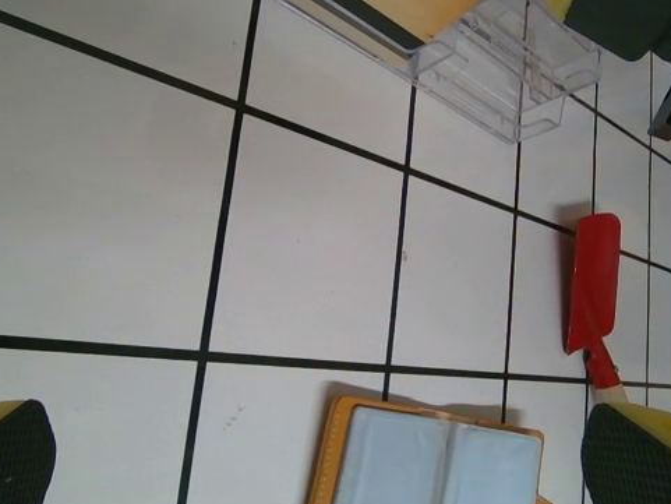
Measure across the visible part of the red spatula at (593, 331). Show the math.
Actual span ≈ 12.4 cm
Opposite edges: (590, 215), (596, 394)
Span in pixels = √((596 − 590)² + (394 − 215)²) = 179 px
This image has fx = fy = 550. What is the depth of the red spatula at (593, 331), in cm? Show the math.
Depth = focal length × actual span / span in pixels = 550 × 12.4 / 179 = 38.1 cm
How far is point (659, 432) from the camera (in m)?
0.077
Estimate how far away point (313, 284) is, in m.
0.242
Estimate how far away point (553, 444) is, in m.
0.353
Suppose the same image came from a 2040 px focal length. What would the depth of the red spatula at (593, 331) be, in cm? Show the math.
Depth = focal length × actual span / span in pixels = 2040 × 12.4 / 179 = 141.3 cm
